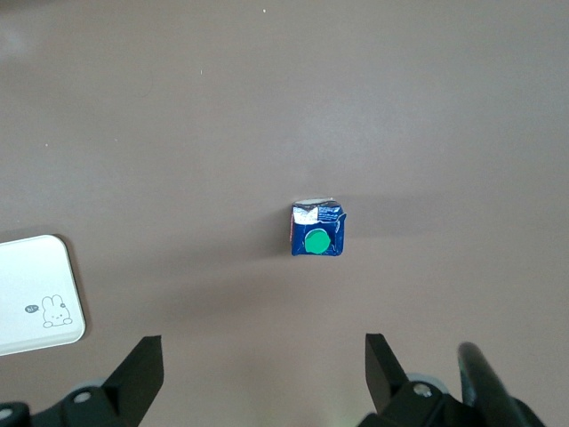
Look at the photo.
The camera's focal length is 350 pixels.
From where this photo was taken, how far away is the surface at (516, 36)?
about 599 mm
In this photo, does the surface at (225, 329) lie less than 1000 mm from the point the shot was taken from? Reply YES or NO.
YES
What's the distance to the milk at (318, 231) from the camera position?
about 447 mm
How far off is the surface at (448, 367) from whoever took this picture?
about 668 mm
